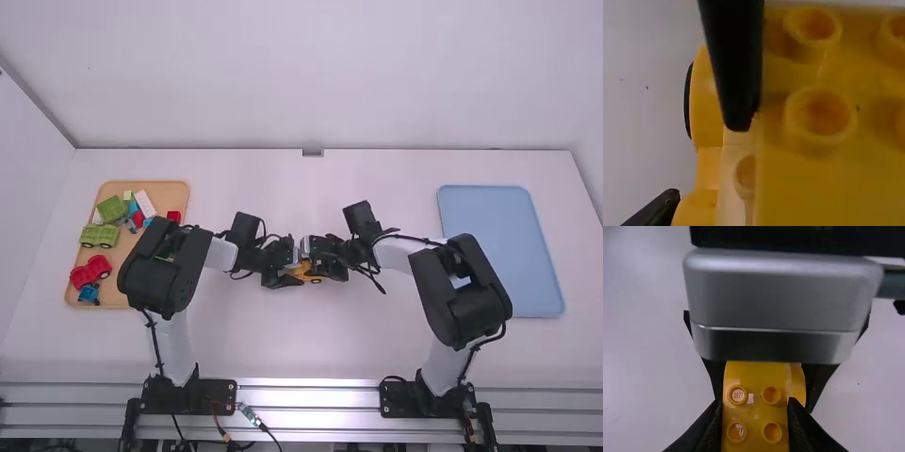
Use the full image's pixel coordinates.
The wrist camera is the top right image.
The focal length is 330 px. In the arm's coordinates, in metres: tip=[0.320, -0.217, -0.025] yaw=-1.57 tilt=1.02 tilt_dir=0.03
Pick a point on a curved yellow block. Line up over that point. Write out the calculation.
Curved yellow block: pixel (870, 195)
Spot straight below the gripper: (786, 209)
Gap right in the picture ≈ 0.014 m
Gap up in the picture ≈ -0.010 m (measured parallel to the ground, though from here the point appears above the landing spot)
Picture right, in the arm's axes = (cos(yaw), sin(yaw)) = (cos(-1.57), sin(-1.57)) = (0.001, -1.000)
Picture up, in the arm's axes = (-sin(yaw), cos(yaw)) = (1.000, 0.001)
Move = gap right × picture right + gap up × picture up = 0.014 × (0.001, -1.000) + (-0.010) × (1.000, 0.001) = (-0.010, -0.014) m
Goal = tip + move = (0.320, -0.217) + (-0.010, -0.014) = (0.310, -0.231) m
Distance to move = √((-0.010)² + (-0.014)²) = 0.017 m
Lined up to begin with (within 0.02 m)? 0.017 < 0.02, so yes
